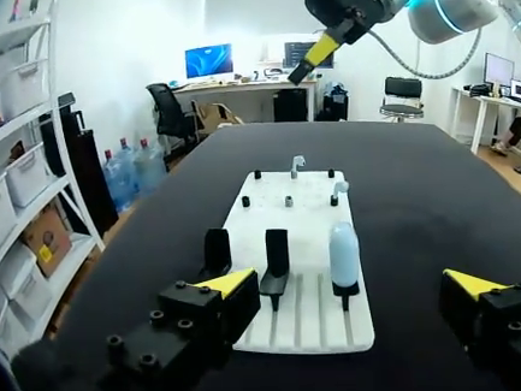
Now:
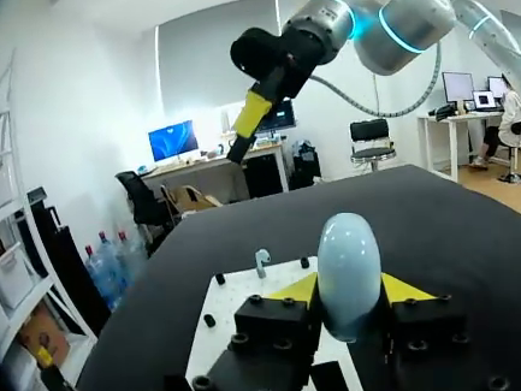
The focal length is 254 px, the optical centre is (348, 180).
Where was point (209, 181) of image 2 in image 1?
[238, 103]
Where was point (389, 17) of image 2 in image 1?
out of view
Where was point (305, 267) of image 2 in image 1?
[330, 177]
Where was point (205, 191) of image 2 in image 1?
[233, 112]
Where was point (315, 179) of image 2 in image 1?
[342, 121]
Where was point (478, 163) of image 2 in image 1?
[499, 147]
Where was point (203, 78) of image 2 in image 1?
[251, 7]
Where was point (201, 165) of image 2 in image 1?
[233, 87]
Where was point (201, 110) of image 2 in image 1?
[242, 36]
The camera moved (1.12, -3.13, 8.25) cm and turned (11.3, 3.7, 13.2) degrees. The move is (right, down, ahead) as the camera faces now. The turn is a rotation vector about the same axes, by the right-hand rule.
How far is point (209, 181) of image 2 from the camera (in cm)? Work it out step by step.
In image 1: (238, 103)
Lens distortion: too large to triangulate
Depth by eye ≈ 235.2 cm
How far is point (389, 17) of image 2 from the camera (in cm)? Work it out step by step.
In image 1: out of view, so can't triangulate
Depth by eye ≈ 31.4 cm
